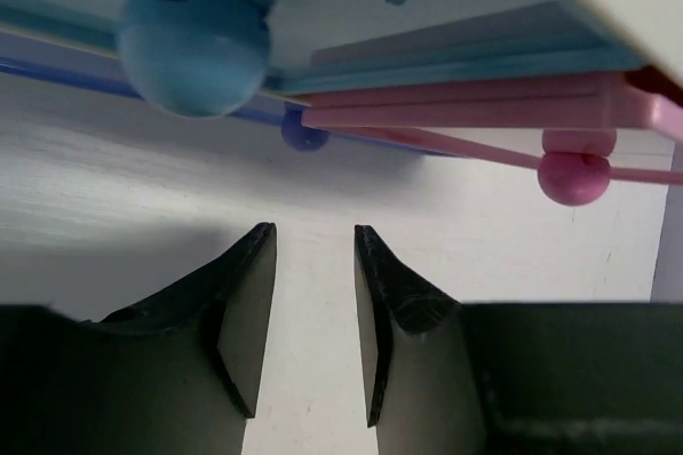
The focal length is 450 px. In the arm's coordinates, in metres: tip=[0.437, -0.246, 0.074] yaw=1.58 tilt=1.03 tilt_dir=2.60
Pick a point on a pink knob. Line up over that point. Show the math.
Pink knob: pixel (573, 180)
Where the gripper would land: (228, 216)
Gap right in the picture ≈ 0.039 m
Gap up in the picture ≈ 0.020 m
Picture right, in the arm's axes = (cos(yaw), sin(yaw)) = (cos(1.58), sin(1.58)) = (-0.009, 1.000)
Picture up, in the arm's axes = (-sin(yaw), cos(yaw)) = (-1.000, -0.009)
Move = gap right × picture right + gap up × picture up = 0.039 × (-0.009, 1.000) + 0.020 × (-1.000, -0.009) = (-0.020, 0.039) m
New position = tip + move = (0.437, -0.246) + (-0.020, 0.039) = (0.417, -0.207) m
Length of the move = √((-0.020)² + 0.039²) = 0.044 m
Lined up before the move (within 0.02 m)? 0.044 ≥ 0.02, so no
